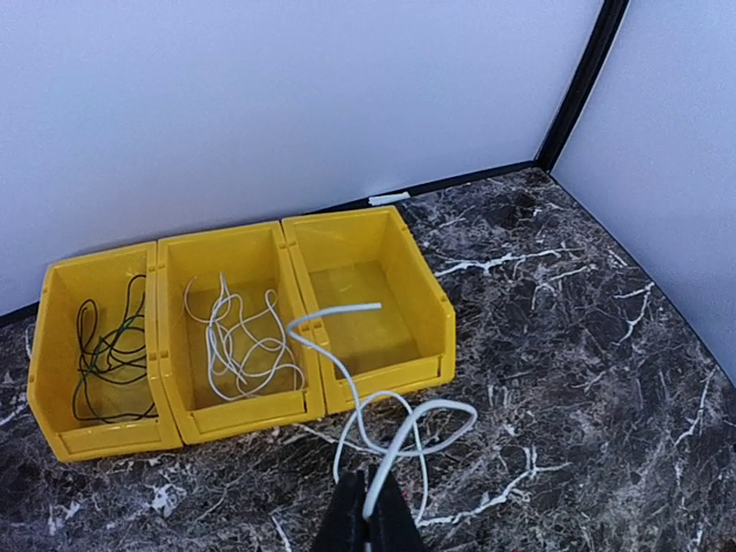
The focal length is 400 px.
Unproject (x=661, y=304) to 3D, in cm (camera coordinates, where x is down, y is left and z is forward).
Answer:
(4.1, -46.9, 48.4)

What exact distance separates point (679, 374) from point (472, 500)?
14.23 inches

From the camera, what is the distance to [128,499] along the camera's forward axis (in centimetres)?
25.9

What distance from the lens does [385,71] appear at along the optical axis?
0.411 metres

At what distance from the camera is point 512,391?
37.3 cm

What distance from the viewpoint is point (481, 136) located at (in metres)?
0.582

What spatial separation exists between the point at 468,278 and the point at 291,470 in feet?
0.967

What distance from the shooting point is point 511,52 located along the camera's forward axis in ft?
1.529

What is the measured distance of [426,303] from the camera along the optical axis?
35.7 centimetres

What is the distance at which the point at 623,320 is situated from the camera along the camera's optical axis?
0.452m

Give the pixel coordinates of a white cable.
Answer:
(397, 435)

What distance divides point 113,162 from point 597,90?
73.9 centimetres

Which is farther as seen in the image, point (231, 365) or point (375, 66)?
point (375, 66)

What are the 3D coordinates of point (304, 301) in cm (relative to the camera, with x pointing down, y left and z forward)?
(1.9, 4.4, 31.6)

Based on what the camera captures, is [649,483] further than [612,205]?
No

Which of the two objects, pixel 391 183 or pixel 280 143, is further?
pixel 391 183

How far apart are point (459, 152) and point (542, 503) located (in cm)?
49.7

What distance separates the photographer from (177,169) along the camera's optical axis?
0.374 m
